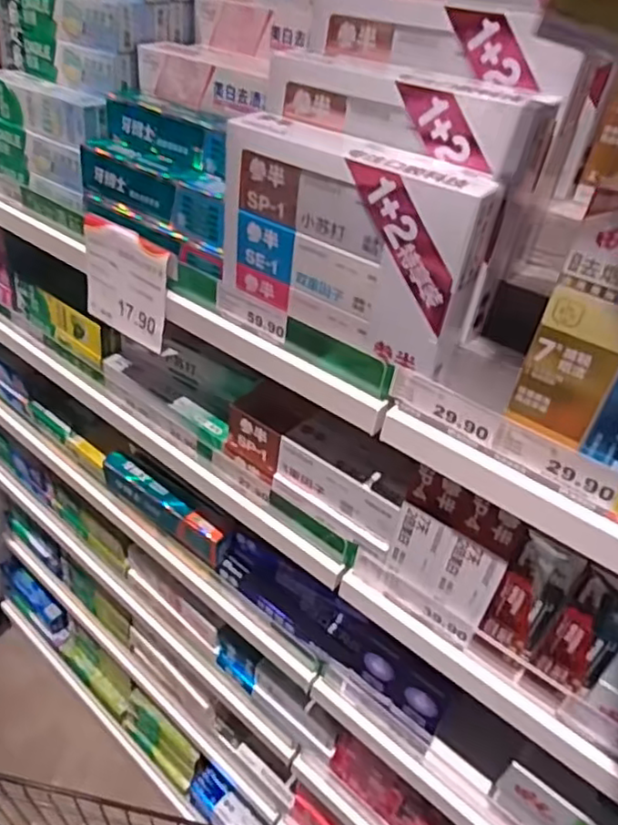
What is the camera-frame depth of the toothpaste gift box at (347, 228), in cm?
52.8
